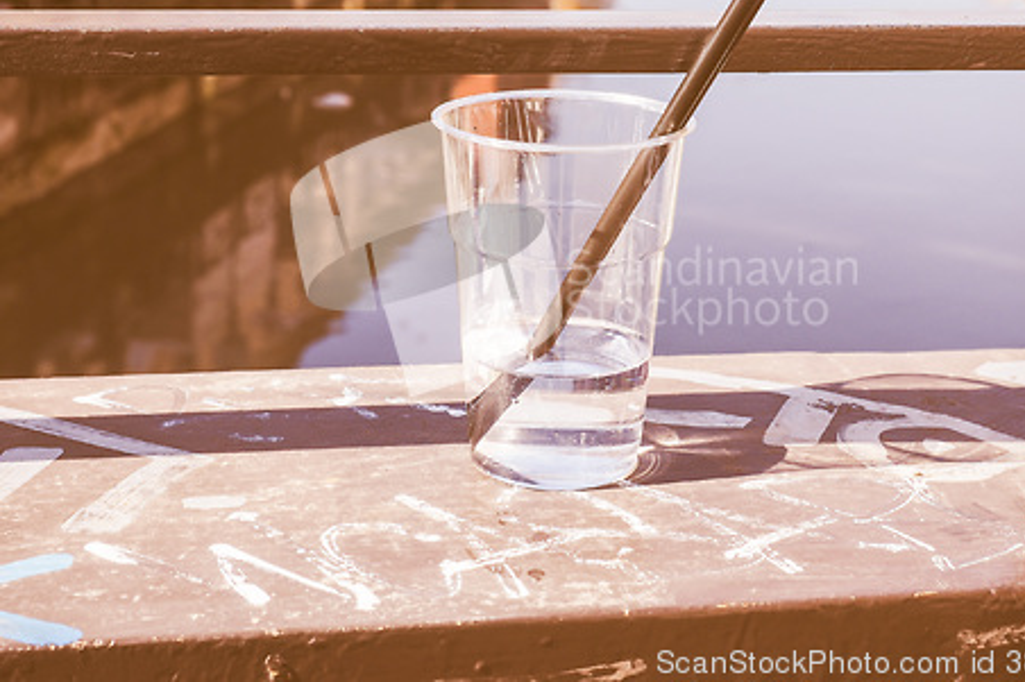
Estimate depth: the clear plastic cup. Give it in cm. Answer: 77
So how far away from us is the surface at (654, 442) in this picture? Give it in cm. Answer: 83
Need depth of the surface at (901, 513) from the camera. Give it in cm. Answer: 78
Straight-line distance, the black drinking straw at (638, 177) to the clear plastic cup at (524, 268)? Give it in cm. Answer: 5
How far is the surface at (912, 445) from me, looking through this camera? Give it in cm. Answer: 84
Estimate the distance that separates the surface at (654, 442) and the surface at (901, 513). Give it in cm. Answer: 10
